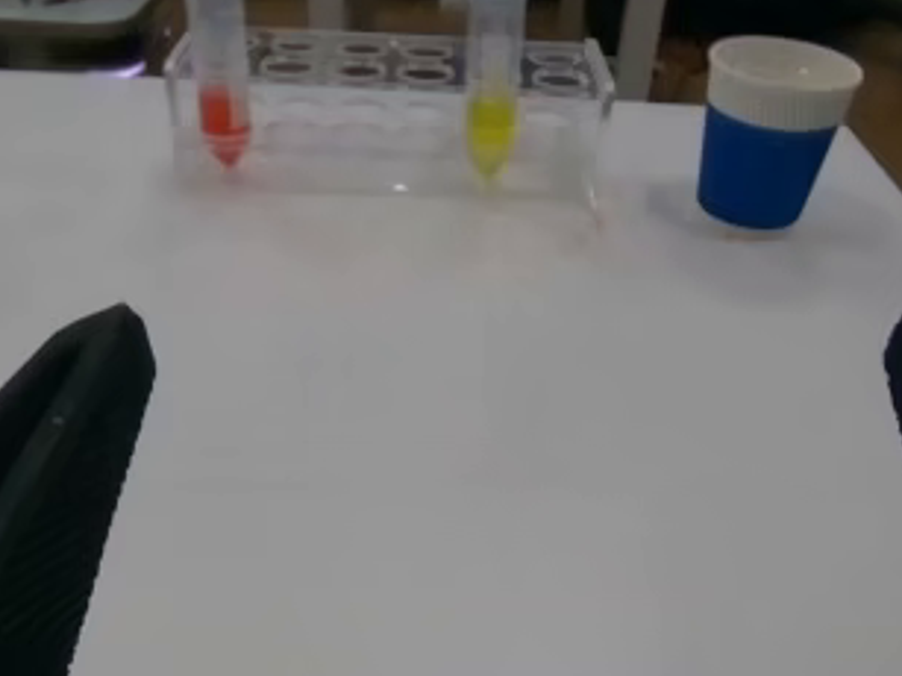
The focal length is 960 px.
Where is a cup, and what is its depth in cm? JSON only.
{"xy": [785, 83], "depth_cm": 47.3}
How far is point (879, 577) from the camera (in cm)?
34.3
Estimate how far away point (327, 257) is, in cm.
49.7
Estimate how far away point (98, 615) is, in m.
0.31
